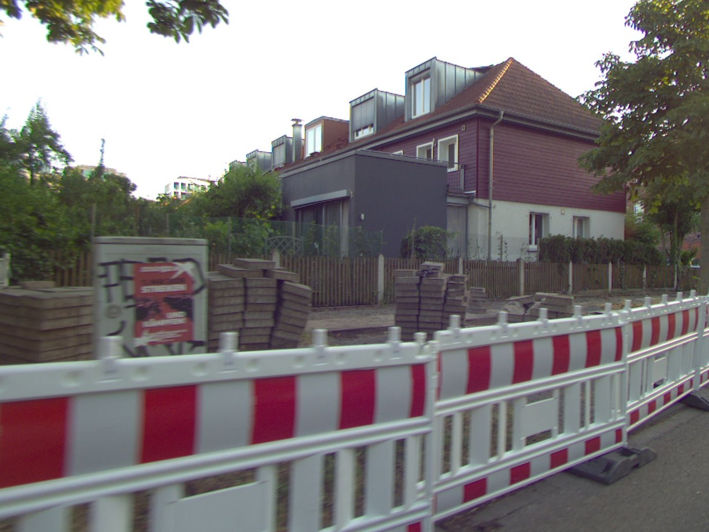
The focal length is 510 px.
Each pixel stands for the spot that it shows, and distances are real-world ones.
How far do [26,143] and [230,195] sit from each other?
7.53m

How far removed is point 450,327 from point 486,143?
11.6 metres

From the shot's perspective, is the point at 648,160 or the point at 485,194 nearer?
the point at 648,160

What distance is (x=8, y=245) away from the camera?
25.2ft

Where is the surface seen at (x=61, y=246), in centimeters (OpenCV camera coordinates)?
(-448, -29, 831)

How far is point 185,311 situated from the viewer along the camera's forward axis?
13.6ft

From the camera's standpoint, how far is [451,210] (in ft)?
55.7

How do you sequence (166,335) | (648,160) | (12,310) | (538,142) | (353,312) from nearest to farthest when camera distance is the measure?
1. (12,310)
2. (166,335)
3. (353,312)
4. (648,160)
5. (538,142)

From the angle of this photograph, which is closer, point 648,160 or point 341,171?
point 648,160

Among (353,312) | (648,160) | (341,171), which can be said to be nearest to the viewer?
(353,312)

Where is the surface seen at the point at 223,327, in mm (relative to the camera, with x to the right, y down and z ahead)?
(-1297, 594, 5294)

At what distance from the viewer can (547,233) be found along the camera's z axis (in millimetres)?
18817

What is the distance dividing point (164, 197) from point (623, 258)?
19.2m

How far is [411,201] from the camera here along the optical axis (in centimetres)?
1592

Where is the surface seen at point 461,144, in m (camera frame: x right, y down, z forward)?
(3.71, -4.06, 17.50)

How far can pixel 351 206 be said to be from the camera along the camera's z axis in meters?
15.1

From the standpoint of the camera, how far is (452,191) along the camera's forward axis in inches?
654

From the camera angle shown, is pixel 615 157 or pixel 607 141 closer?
pixel 615 157

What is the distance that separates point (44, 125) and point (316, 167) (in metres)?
9.55

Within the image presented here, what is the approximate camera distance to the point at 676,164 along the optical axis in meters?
11.6

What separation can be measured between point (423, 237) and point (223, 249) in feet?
16.5

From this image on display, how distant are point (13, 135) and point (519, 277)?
16.1m

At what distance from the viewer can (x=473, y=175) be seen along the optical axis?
55.7ft
